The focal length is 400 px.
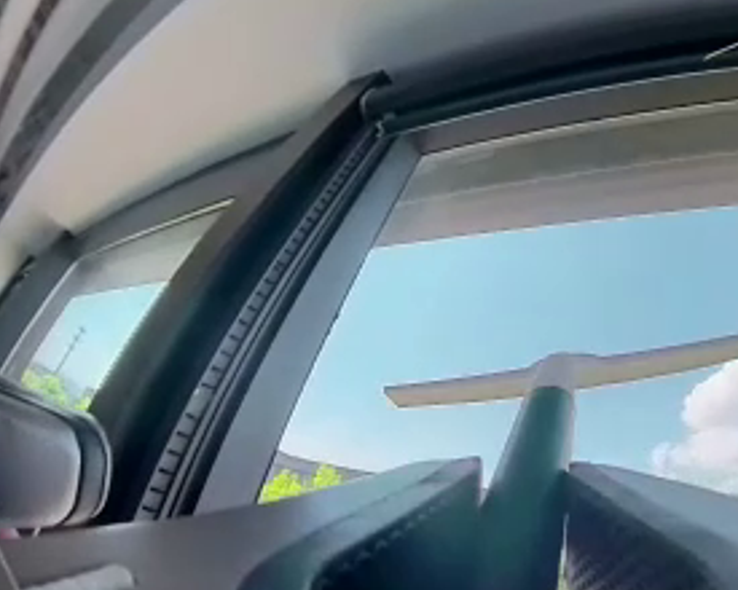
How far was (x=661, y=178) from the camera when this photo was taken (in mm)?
368

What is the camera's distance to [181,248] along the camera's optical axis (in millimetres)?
1033

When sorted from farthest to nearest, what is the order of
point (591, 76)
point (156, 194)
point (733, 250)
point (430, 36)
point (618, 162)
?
point (156, 194) > point (430, 36) > point (618, 162) > point (591, 76) > point (733, 250)

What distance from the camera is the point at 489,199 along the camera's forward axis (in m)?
0.48

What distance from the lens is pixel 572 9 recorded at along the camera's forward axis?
378mm

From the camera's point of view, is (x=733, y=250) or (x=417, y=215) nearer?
(x=733, y=250)

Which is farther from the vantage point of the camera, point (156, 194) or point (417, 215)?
point (156, 194)

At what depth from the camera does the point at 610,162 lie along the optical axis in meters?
0.42

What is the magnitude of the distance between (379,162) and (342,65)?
222 millimetres

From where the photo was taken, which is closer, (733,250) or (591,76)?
(733,250)

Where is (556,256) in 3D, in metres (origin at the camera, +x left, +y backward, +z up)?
(-0.193, -0.390, 0.041)

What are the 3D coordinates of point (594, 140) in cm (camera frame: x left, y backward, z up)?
(-26.6, -42.2, 19.5)

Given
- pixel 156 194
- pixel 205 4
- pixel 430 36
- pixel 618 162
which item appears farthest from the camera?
pixel 156 194

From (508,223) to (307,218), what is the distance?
223 millimetres

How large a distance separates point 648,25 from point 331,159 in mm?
377

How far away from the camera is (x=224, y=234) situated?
405 mm

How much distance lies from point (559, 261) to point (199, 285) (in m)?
0.34

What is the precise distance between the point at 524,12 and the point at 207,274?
1.502 feet

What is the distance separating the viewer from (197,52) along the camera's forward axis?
672mm

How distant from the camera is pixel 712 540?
4.8cm

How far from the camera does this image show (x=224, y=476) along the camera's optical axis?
0.31 m

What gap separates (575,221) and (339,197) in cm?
26.1

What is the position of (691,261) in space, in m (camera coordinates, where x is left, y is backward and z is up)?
(-0.299, -0.299, 0.030)
